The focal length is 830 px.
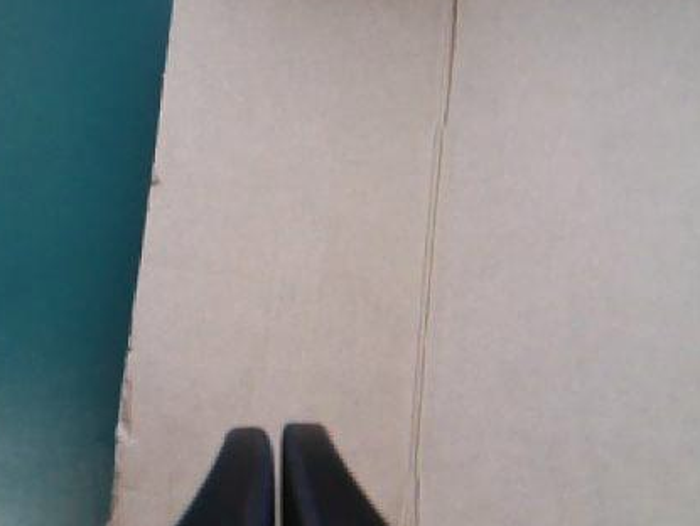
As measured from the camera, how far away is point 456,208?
303mm

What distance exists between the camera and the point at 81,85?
0.304 m

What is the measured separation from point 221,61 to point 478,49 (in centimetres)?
9.5

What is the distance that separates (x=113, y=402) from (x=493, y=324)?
0.446 feet

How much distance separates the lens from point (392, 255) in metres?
0.293

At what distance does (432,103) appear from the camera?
11.91 inches

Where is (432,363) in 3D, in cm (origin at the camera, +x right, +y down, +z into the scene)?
(2.9, 3.5, 29.5)

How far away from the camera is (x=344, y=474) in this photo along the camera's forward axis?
0.101 metres

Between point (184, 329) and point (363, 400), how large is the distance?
66 mm

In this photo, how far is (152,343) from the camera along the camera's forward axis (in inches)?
10.13

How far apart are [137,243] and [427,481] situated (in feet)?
0.433

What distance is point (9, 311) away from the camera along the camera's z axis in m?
0.290

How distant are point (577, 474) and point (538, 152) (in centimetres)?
11.2

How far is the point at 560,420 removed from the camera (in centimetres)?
29.4

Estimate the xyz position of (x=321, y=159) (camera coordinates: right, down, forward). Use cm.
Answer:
(-1.0, -3.6, 28.7)

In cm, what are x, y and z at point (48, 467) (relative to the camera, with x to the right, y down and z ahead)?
(-10.5, 7.2, 28.3)

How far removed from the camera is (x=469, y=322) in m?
0.298

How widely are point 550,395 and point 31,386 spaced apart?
0.181m
